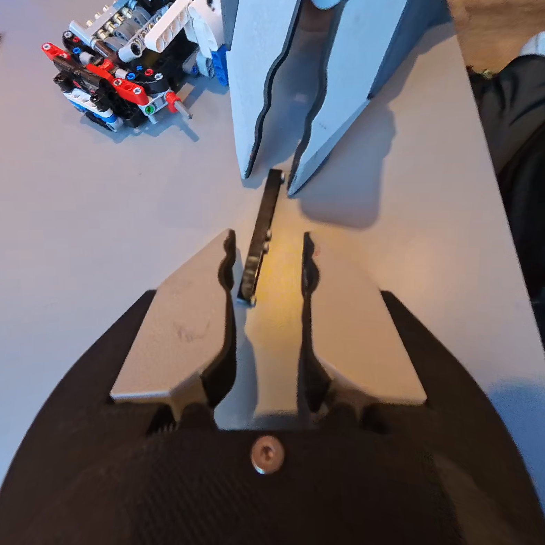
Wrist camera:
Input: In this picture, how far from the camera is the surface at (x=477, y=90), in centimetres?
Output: 29.0 cm
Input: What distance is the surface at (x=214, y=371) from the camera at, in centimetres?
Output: 7.0 cm
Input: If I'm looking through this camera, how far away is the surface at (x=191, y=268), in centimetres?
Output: 10.4 cm
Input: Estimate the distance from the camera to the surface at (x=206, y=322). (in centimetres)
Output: 8.2 cm
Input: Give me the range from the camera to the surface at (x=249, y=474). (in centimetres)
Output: 4.9 cm
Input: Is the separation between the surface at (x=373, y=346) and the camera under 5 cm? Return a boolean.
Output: False
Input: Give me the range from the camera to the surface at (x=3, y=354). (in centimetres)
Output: 15.6 cm
